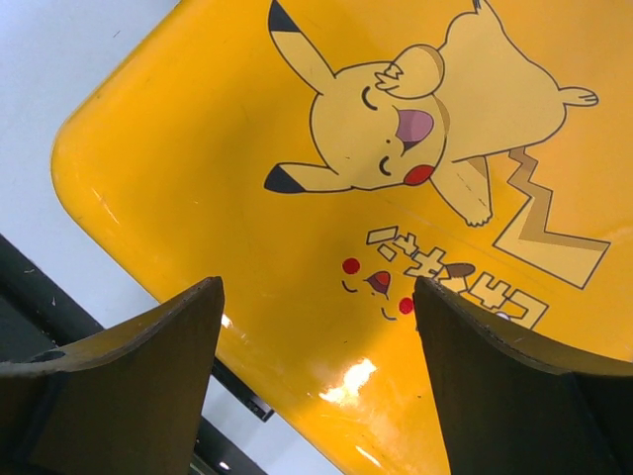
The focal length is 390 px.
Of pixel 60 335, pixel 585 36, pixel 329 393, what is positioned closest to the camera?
pixel 329 393

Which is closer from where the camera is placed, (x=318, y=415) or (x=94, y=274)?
(x=318, y=415)

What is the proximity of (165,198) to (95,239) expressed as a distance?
0.059 meters

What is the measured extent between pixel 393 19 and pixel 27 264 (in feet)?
1.382

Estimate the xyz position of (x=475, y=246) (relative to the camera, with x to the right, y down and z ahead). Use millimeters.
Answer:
(92, 6, 224)

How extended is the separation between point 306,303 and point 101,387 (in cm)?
15.1

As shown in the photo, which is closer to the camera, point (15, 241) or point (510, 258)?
point (510, 258)

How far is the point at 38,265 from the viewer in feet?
1.339

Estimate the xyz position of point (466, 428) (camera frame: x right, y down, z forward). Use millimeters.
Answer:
(38, 49, 98)

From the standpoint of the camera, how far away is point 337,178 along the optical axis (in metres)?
0.224

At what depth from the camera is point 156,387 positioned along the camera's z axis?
0.091 metres

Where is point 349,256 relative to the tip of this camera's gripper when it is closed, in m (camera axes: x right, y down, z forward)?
(0.019, -0.006, 0.069)

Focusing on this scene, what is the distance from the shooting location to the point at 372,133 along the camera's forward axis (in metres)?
0.230

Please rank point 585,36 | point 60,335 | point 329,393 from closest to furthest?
point 329,393
point 585,36
point 60,335

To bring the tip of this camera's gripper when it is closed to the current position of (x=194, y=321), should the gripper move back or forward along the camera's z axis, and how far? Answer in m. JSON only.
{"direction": "back", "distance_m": 0.033}

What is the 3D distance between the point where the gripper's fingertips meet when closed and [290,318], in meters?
0.074

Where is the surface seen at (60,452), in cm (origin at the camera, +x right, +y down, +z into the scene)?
(-4.1, 3.5, 6.3)

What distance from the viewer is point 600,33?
0.264 m

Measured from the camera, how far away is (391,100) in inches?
9.22

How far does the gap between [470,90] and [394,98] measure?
0.166ft

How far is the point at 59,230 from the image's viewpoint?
1.358 ft

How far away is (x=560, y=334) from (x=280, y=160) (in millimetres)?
191

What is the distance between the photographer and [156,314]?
0.104 metres

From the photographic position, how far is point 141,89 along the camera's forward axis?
228mm

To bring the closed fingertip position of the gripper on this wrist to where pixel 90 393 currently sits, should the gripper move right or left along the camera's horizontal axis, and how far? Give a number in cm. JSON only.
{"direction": "left", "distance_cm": 3.7}

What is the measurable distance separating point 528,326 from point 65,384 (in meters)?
0.227
